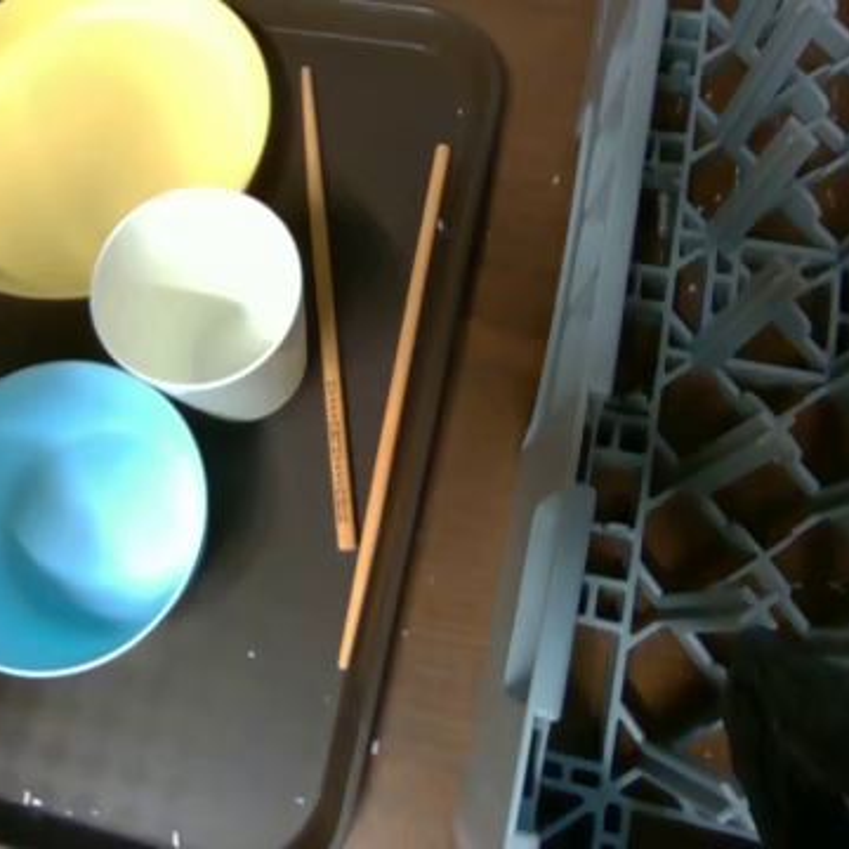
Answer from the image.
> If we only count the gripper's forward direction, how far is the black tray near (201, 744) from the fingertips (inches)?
6.0 in
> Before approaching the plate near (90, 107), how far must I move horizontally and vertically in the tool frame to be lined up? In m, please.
0.126 m to the left, then 0.056 m up
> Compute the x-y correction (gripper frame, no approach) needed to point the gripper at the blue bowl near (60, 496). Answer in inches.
4.8 in to the left, then 3.9 in down
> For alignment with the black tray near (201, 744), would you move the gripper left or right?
Left
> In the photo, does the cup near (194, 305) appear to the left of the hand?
Yes
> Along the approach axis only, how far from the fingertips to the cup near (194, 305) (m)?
0.254 m
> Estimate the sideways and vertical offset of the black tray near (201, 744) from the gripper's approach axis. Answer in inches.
2.1 in to the left, then 6.9 in down
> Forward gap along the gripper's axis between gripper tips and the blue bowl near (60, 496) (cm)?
22.0 cm
